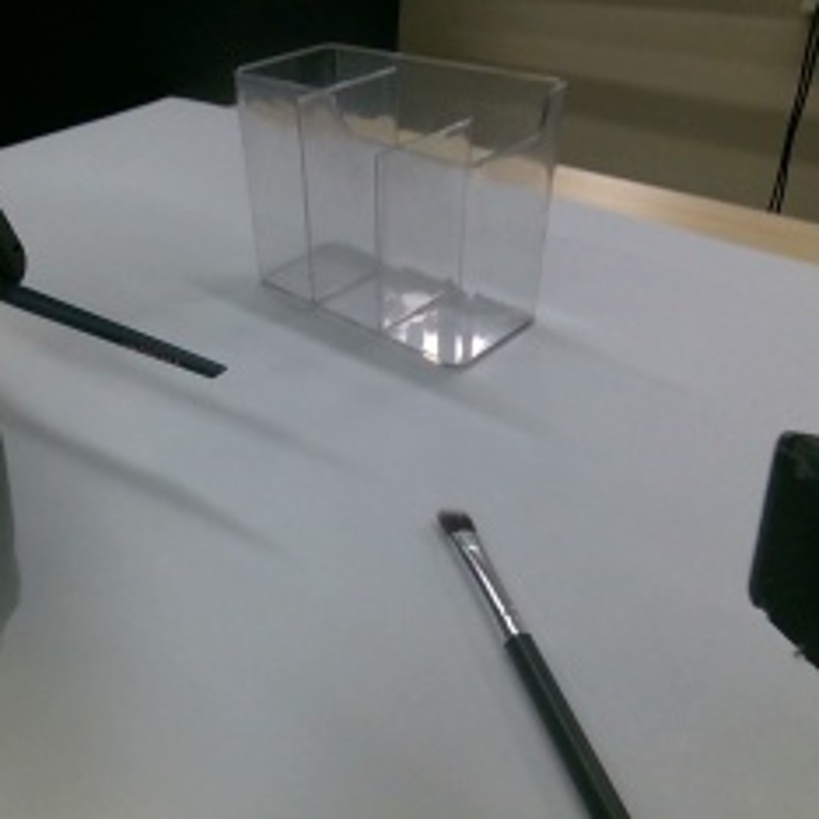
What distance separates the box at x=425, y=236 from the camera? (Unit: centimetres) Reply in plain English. Relative to the camera, the box at x=425, y=236 sits at a depth of 28.1 cm.
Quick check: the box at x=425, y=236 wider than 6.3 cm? Yep.
